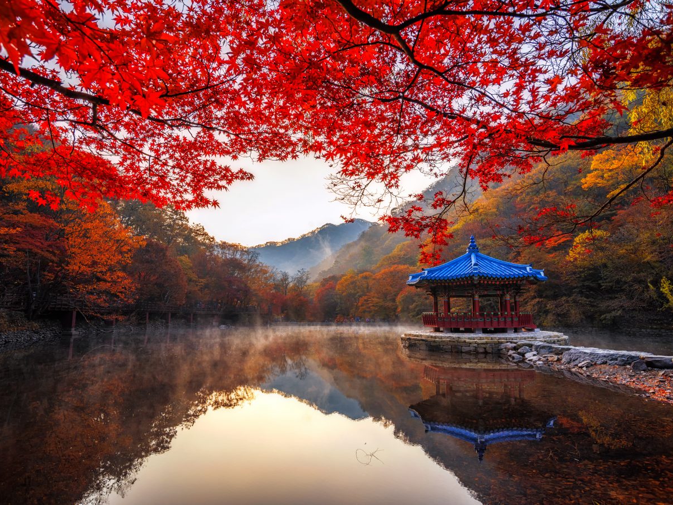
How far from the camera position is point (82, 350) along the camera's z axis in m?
12.6

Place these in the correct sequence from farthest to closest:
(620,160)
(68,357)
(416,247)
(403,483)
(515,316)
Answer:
(416,247) → (515,316) → (68,357) → (620,160) → (403,483)

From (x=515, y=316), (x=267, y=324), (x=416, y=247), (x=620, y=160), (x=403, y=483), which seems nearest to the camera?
(x=403, y=483)

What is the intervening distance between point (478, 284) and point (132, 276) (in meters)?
24.0

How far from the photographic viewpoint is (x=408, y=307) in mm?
30389

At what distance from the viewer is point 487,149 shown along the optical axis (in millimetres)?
4164

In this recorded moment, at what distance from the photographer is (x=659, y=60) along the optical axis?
2495 mm

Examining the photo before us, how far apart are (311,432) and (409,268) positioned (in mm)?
30043

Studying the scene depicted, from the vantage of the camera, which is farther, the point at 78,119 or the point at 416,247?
the point at 416,247

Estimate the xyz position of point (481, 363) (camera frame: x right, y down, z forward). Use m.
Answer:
(4.54, 3.46, 9.59)

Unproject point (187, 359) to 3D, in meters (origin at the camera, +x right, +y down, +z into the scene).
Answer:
(-5.09, 3.68, 10.65)

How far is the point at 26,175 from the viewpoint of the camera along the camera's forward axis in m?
5.16

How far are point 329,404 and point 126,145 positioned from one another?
6027 millimetres

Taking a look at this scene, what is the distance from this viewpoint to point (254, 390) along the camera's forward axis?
7.05 metres

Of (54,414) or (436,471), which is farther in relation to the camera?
(54,414)

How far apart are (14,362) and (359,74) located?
1274 cm

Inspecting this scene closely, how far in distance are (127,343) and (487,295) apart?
17.7 metres

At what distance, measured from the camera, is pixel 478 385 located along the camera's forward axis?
22.0ft

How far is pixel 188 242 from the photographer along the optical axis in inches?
1499

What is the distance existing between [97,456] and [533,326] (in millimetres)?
14523

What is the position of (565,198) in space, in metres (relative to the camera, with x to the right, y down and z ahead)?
(15.11, -3.52, 20.12)

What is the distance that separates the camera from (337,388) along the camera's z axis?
282 inches

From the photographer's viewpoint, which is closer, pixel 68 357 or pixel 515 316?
pixel 68 357
